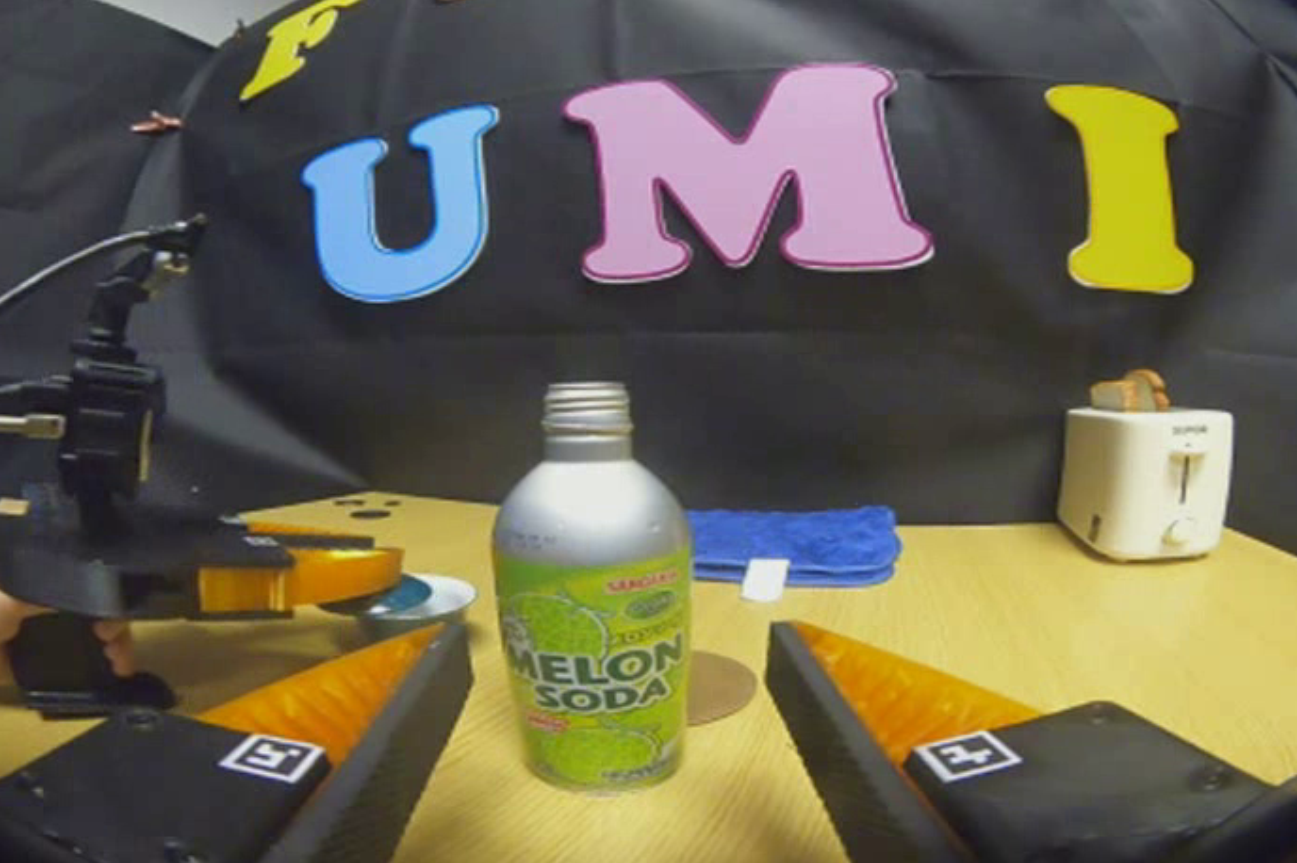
For the bottle versus the coaster at pixel (721, 688) in the camera frame, the vertical direction is up.
Pushing the coaster at pixel (721, 688) to the bottle moves it, in depth from the camera, closer
